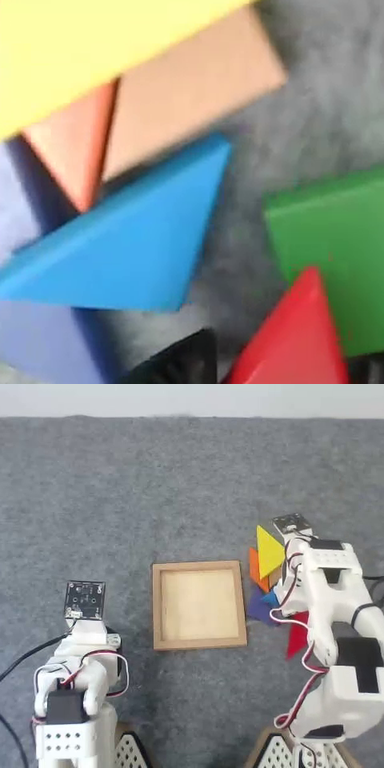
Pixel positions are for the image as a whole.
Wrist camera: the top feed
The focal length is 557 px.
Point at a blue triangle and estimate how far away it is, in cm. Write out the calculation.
Pixel: (119, 243)
Opposite edges: (97, 203), (162, 309)
Size in the image = √((162 - 97)² + (309 - 203)²) = 124 px
True size ≈ 2.2 cm
Depth = focal length × true size / size in the image = 557 × 2.2 / 124 = 9.9 cm
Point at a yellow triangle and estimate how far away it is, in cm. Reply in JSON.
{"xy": [102, 27], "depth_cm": 7.1}
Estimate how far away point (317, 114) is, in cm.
9.5
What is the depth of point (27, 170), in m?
0.097
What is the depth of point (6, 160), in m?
0.093
